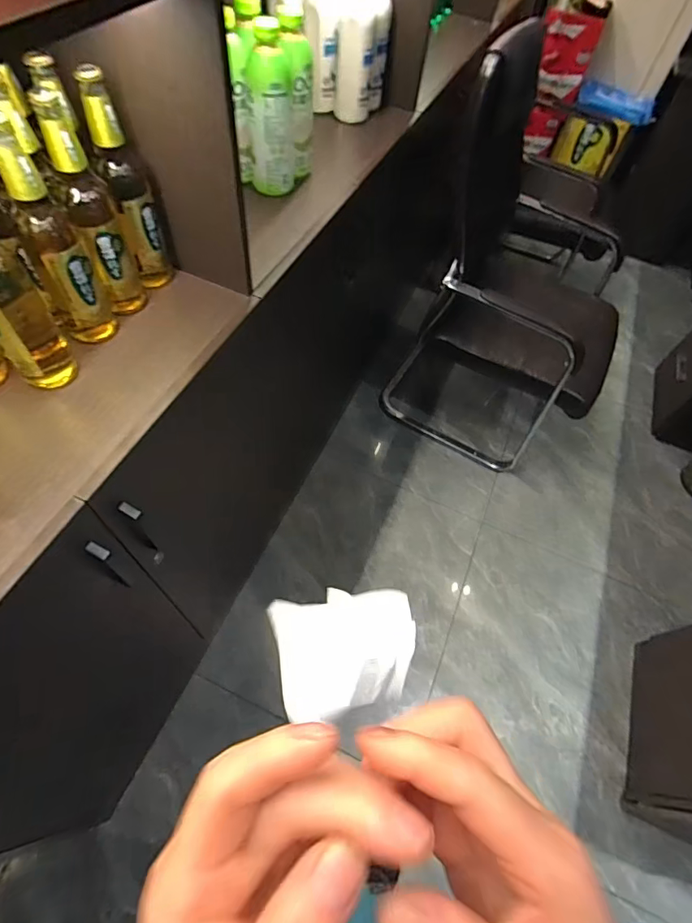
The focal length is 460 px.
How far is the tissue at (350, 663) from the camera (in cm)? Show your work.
Endpoints: (272, 633), (416, 633)
Physical span ≈ 9.3 cm
Span in pixels = 416 − 272 = 144 px
Depth = focal length × physical span ÷ span in pixels = 460 × 9.3 ÷ 144 = 29.7 cm
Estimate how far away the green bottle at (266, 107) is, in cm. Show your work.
Endpoints: (265, 15), (275, 197)
Physical span ≈ 31.6 cm
Span in pixels = √((275 − 265)² + (197 − 15)²) = 182 px
Depth = focal length × physical span ÷ span in pixels = 460 × 31.6 ÷ 182 = 79.9 cm
